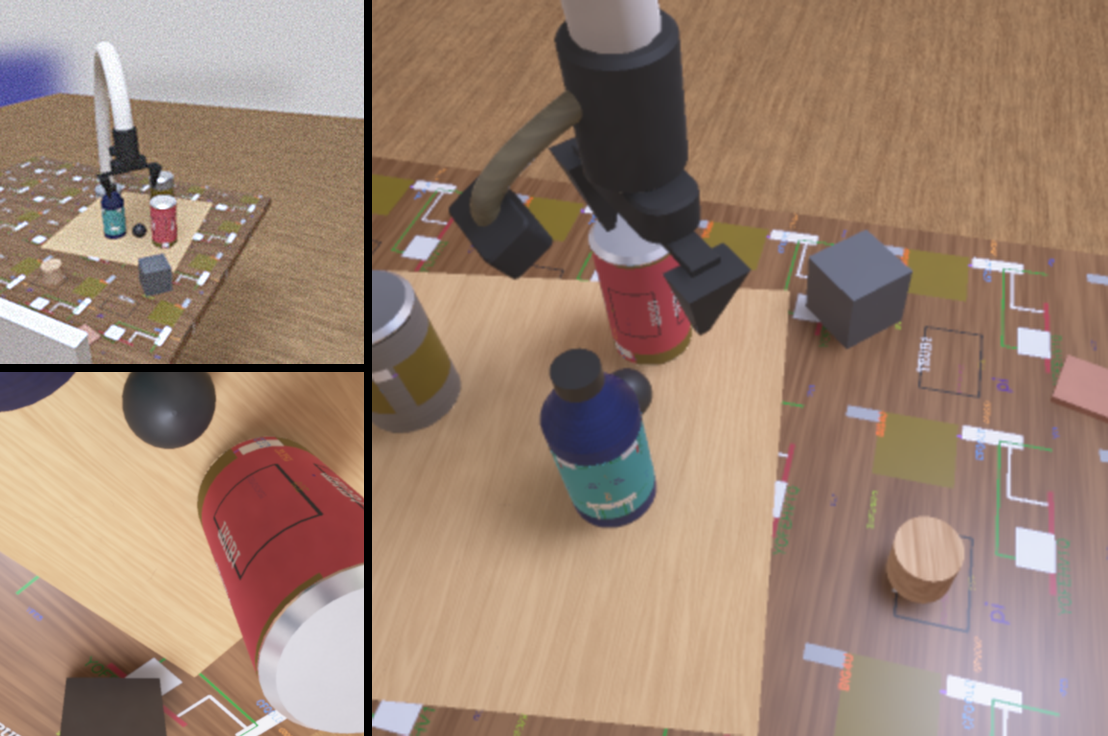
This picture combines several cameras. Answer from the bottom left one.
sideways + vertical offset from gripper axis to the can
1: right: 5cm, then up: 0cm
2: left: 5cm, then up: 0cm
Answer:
1
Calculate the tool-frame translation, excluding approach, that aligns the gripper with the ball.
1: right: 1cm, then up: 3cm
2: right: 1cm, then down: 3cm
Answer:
1
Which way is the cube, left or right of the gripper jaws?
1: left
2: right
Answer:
1
